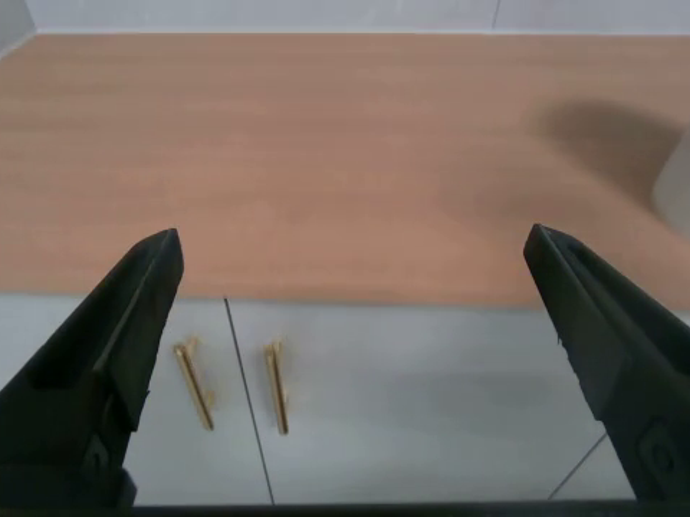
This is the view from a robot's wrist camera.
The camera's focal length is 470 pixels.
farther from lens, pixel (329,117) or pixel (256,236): pixel (329,117)
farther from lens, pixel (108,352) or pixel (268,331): pixel (268,331)
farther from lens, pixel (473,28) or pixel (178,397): pixel (473,28)
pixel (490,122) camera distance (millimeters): 555
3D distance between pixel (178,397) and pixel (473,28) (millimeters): 724
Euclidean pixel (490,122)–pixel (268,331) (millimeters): 364
